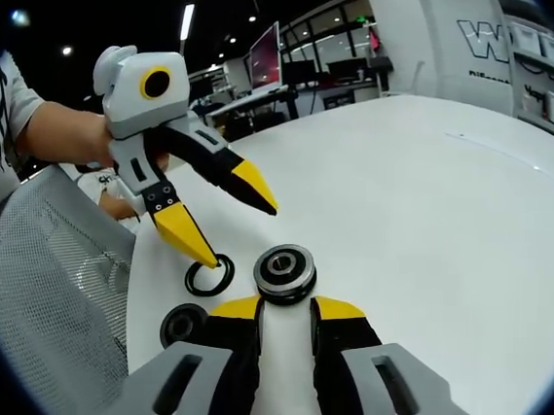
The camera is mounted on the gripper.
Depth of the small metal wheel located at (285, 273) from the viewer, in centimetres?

12.4 centimetres

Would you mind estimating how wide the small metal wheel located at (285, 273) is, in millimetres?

39 millimetres

